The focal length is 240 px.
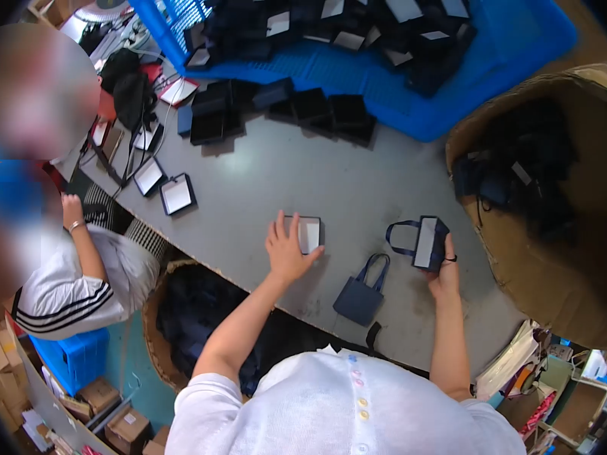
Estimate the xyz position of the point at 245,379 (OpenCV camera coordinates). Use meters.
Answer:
(-0.114, 0.292, 0.376)

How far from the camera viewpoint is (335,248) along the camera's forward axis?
22.51 inches

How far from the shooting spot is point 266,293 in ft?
1.402

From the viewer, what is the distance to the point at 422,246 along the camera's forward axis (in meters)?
0.393

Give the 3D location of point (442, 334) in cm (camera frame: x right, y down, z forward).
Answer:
(26.2, 20.2, 35.4)

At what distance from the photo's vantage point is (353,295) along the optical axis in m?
0.559

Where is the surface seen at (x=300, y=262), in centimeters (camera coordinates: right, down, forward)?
(-0.7, 7.2, 48.2)

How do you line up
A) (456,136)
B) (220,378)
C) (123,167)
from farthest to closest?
1. (123,167)
2. (456,136)
3. (220,378)

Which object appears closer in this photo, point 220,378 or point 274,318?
point 220,378

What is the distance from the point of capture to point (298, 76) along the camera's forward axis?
0.558m

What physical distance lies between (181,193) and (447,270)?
621 millimetres

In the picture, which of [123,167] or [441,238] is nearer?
[441,238]

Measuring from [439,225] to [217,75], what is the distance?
0.696 m

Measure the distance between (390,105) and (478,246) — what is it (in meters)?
0.507

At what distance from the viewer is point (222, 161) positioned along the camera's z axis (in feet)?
1.869

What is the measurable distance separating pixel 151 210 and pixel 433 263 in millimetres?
679

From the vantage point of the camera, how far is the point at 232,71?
557mm

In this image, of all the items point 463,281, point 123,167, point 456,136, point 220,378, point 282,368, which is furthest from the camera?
point 463,281

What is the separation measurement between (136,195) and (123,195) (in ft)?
0.200

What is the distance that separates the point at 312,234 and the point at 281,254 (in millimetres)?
107

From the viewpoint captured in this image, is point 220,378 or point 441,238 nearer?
point 220,378

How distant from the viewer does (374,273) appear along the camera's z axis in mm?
579

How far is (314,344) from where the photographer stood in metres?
0.447
